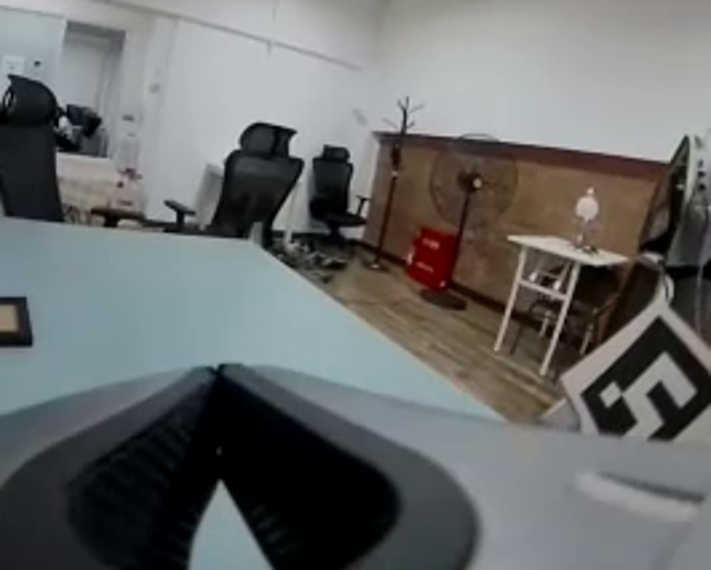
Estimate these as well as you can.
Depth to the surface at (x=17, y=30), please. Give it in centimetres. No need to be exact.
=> 278 centimetres
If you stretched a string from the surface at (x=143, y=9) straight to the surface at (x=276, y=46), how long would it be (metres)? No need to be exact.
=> 1.44 metres
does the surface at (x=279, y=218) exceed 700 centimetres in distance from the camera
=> No
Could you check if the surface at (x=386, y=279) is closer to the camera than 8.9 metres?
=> Yes
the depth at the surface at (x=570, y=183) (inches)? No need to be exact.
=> 123 inches
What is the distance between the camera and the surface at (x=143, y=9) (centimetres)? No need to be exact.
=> 260 centimetres
